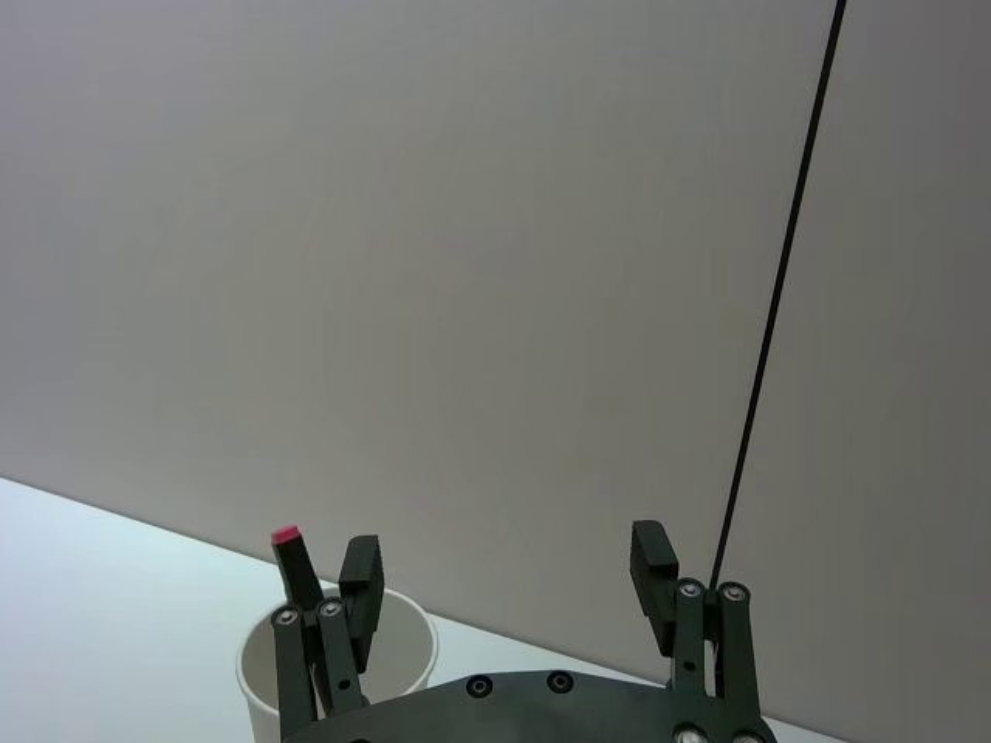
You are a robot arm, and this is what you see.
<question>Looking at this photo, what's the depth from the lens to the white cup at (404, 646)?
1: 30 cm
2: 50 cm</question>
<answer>1: 30 cm</answer>
